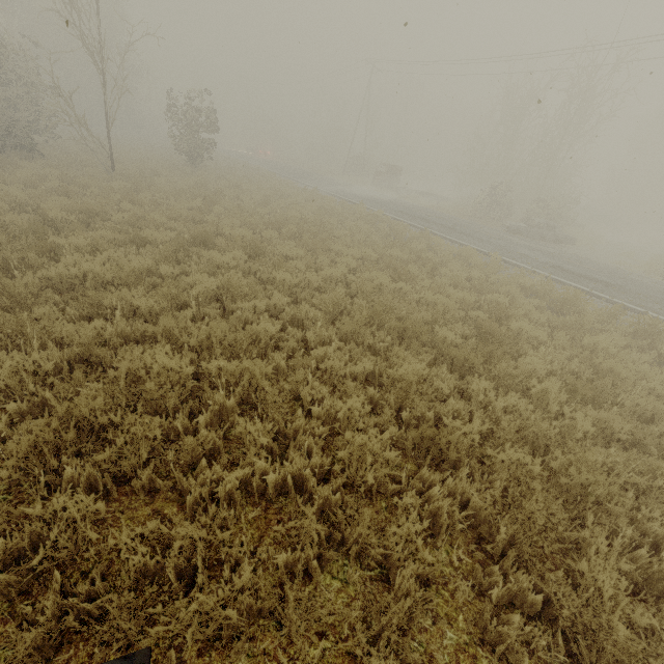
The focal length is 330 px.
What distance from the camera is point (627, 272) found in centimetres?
1564

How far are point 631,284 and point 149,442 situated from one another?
56.1 ft

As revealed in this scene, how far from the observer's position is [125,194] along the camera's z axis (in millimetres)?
12992

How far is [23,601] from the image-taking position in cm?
247

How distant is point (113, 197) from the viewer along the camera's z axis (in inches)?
466

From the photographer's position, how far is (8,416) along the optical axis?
12.6 ft

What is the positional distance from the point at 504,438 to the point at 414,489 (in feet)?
5.71

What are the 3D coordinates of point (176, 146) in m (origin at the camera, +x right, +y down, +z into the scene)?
(-10.44, -12.46, 22.34)

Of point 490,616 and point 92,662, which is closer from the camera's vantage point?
point 92,662

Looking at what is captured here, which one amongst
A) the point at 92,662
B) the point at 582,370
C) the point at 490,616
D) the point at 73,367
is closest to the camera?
the point at 92,662

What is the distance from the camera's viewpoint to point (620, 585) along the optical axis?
105 inches

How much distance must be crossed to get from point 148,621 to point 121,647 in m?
0.20

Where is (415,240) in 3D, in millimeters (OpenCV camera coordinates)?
(3530, -3881, 14031)

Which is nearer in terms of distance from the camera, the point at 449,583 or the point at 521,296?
the point at 449,583

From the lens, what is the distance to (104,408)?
12.1ft

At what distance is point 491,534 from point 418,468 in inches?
39.0

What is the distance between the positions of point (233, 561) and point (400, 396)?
286 cm

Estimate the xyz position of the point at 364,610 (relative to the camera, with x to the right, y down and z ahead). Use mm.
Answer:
(272, 2322, 2768)

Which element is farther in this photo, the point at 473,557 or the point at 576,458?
the point at 576,458

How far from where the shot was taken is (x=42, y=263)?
6.54 meters

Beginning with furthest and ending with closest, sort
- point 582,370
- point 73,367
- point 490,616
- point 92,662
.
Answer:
point 582,370, point 73,367, point 490,616, point 92,662

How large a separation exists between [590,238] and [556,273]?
61.8 feet
